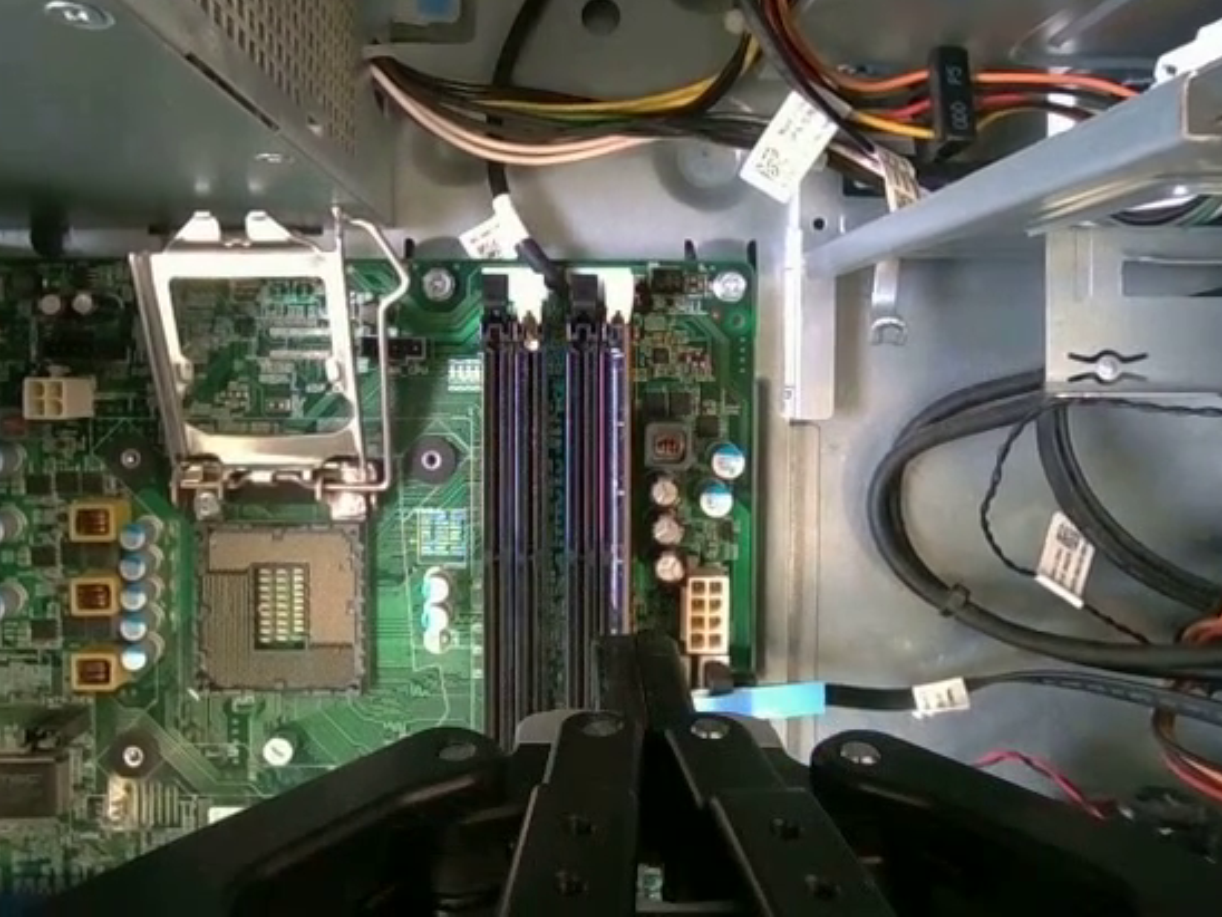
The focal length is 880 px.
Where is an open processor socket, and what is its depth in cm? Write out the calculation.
Position in the image: (282, 607)
Edge pixels: (280, 527), (280, 688)
Apparent size = 688 - 527 = 161 px
Actual size ≈ 4.1 cm
Distance = focal length · actual size / apparent size = 880 · 4.1 / 161 = 22.4 cm
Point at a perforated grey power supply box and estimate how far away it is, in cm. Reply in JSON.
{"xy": [83, 47], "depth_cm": 9.9}
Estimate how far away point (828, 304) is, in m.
0.23
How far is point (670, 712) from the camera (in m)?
0.12
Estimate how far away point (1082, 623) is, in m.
0.24
